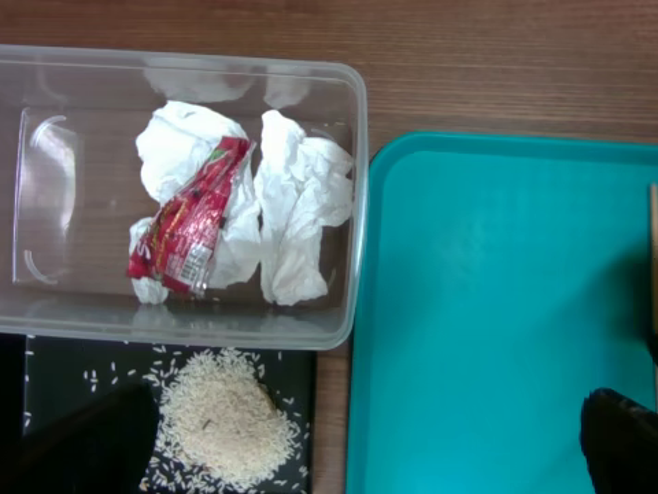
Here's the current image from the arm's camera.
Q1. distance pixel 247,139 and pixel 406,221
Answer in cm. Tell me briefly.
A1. They're about 14.6 cm apart.

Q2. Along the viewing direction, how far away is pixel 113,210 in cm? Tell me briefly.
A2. Depth: 40.6 cm.

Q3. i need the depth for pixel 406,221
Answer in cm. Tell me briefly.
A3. It's roughly 37.5 cm from the lens.

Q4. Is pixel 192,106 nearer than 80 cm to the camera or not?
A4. yep

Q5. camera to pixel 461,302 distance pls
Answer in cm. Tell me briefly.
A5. Looks like 37.0 cm.

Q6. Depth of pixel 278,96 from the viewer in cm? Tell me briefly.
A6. Maybe 33.1 cm.

